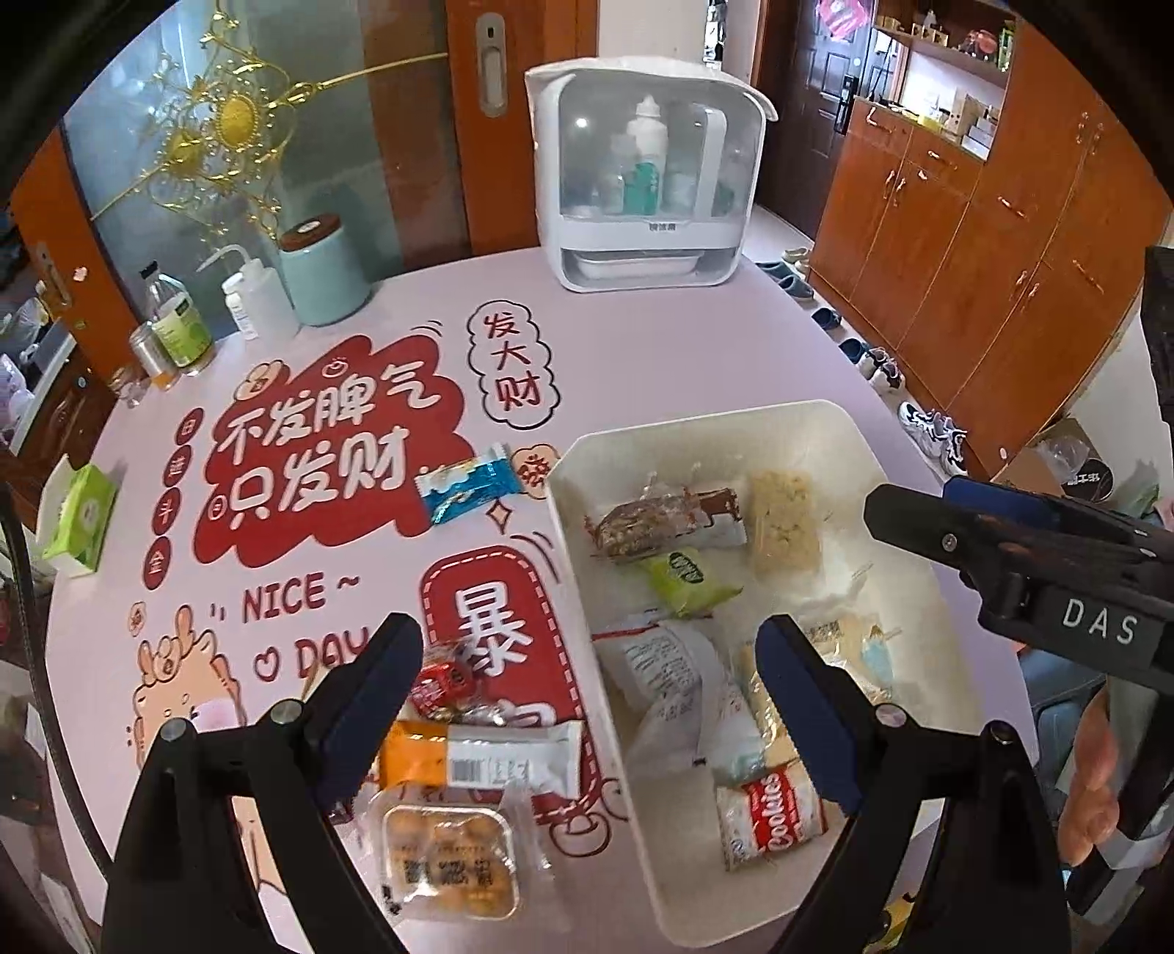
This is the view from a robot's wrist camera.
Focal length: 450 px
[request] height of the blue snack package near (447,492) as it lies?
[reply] 2.1 cm
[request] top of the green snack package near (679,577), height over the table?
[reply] 3.9 cm
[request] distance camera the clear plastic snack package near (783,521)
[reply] 32.0 cm
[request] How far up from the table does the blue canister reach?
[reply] 12.9 cm
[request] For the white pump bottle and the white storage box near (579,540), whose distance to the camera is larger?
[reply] the white pump bottle
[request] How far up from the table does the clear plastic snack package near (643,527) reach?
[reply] 3.1 cm
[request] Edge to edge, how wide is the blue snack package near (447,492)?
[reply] 3.9 cm
